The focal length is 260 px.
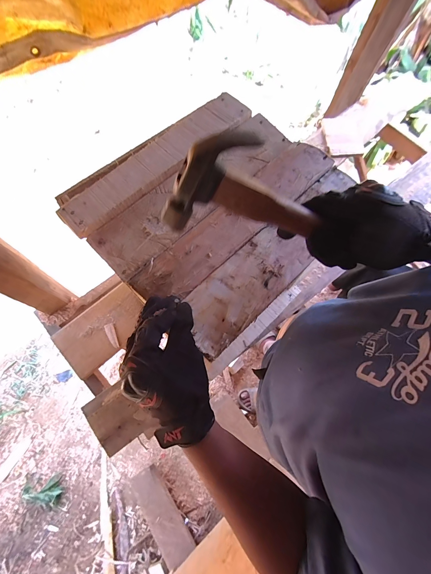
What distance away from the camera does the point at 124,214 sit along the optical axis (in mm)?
419

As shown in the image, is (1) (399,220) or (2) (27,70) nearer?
(1) (399,220)

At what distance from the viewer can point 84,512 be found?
1.187 meters

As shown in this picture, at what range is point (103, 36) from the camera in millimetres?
723

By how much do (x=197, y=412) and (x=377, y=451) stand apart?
0.170 metres

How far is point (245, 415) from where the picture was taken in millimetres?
1283

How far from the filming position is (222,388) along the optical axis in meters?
1.309

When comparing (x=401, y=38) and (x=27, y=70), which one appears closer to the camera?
(x=27, y=70)

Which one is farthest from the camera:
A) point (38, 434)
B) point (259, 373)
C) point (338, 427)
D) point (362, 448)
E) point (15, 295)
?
point (38, 434)

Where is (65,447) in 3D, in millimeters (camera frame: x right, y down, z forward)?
(-801, 861, 1372)

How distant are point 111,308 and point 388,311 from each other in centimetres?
74.0

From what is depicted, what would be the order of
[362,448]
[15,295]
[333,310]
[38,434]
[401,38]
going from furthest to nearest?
[401,38] > [38,434] > [15,295] > [333,310] > [362,448]

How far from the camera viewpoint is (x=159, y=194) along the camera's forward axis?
42.5 cm

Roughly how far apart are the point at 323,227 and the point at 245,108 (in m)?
0.372

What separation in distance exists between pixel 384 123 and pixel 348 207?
1215mm

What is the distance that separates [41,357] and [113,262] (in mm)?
1726

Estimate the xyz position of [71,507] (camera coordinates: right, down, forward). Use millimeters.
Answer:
(-676, 1032, 1199)

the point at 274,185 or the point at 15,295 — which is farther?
the point at 15,295

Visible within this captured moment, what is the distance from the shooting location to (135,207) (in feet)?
1.390

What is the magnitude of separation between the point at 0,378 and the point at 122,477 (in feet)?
3.460

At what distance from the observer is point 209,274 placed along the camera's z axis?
1.225 feet

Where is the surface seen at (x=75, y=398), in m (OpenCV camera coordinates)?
(-0.844, 0.674, 1.539)

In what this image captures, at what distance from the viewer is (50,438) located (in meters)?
1.401
